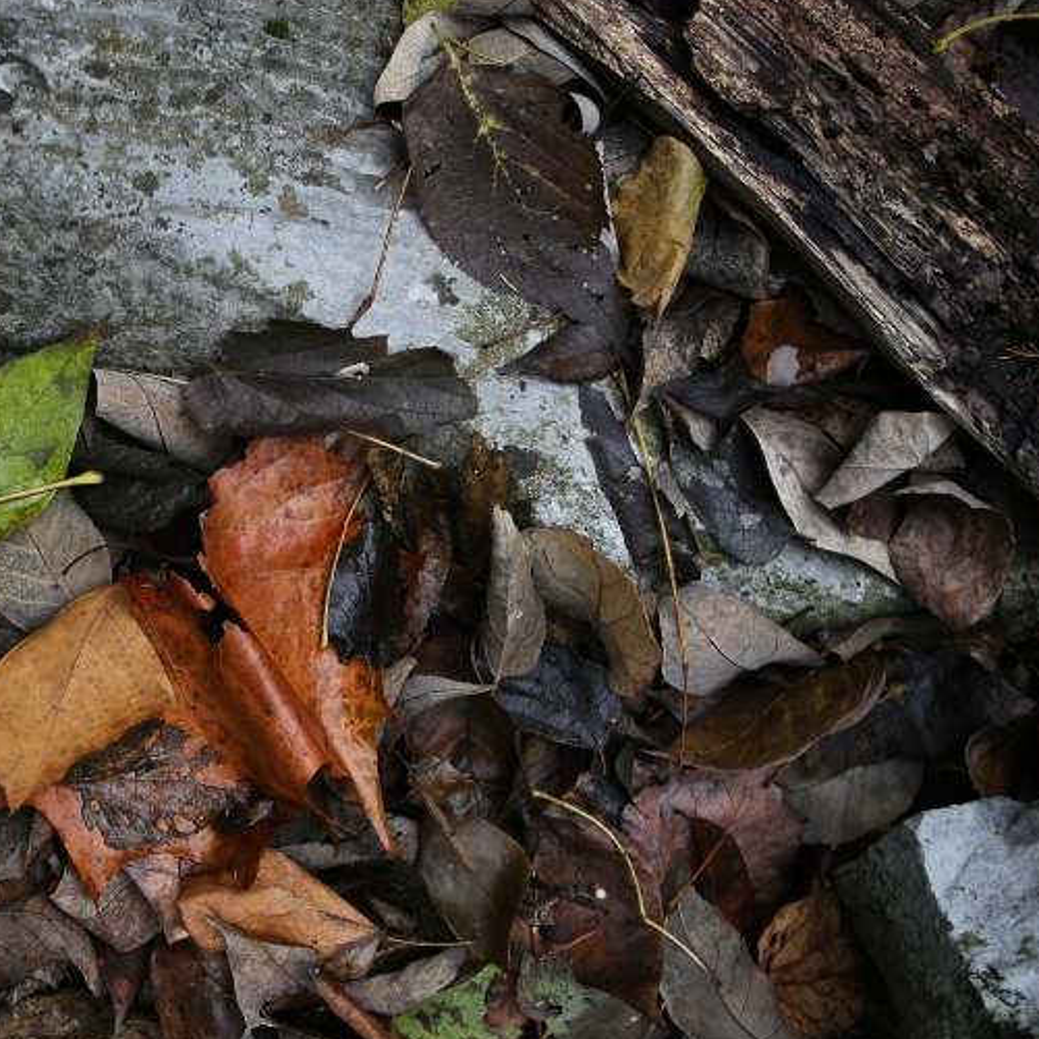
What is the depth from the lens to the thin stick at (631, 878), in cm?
47.0
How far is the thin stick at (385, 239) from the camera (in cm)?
45.4
